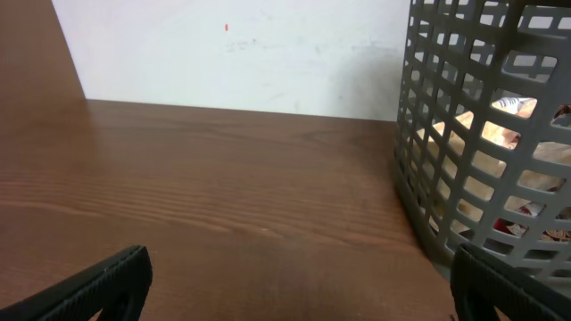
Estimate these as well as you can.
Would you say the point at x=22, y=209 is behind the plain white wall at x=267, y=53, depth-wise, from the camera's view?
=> Nope.
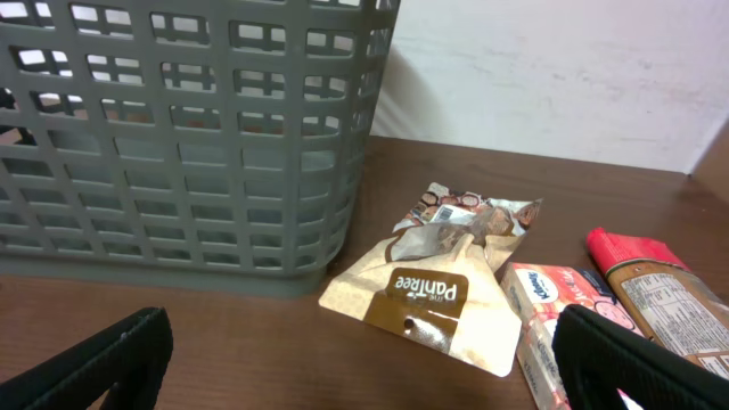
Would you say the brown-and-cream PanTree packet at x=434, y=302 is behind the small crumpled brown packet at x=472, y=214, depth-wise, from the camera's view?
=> Nope.
